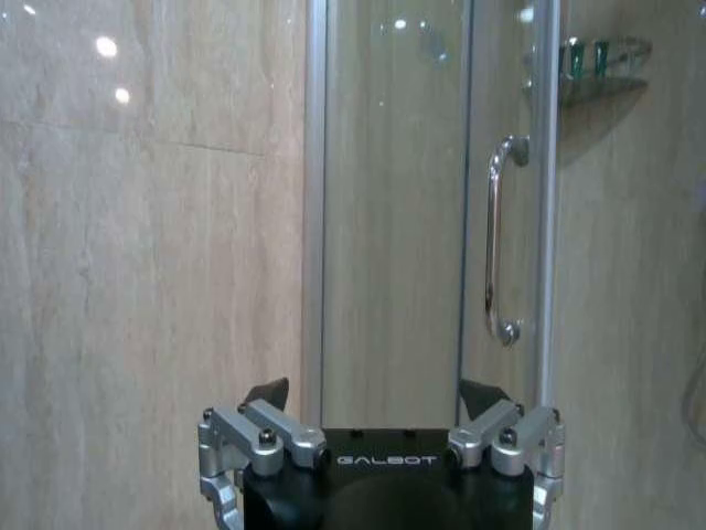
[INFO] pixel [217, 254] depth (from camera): 63 cm.
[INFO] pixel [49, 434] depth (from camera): 54 cm.
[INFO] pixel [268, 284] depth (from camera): 68 cm.
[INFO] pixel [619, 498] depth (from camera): 98 cm.
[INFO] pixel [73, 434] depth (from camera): 55 cm.
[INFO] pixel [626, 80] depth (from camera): 95 cm.
